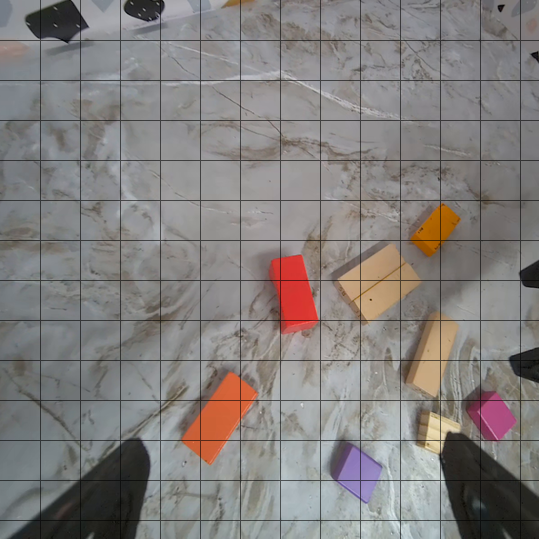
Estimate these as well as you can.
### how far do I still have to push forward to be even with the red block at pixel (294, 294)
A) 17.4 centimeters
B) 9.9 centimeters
A) 17.4 centimeters

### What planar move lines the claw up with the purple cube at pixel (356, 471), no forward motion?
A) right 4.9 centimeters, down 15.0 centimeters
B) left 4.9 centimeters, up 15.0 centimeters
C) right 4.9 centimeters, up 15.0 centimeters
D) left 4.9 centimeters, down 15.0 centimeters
A) right 4.9 centimeters, down 15.0 centimeters

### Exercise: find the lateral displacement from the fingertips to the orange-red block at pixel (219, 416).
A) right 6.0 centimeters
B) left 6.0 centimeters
B) left 6.0 centimeters

